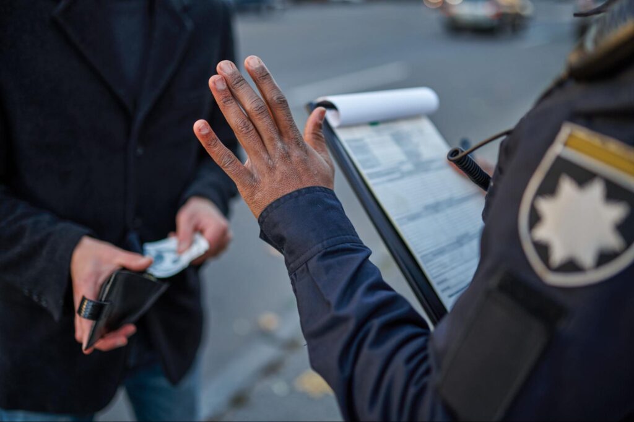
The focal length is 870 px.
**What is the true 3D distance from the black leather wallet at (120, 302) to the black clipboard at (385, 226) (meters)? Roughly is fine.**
0.36 meters

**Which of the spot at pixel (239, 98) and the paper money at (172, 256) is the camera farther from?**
The paper money at (172, 256)

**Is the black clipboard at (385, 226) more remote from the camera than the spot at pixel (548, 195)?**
Yes

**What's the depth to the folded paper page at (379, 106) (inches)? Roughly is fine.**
42 inches

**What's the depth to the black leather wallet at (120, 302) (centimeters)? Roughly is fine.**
110 centimeters

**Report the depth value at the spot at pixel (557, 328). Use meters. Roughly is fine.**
0.72 meters

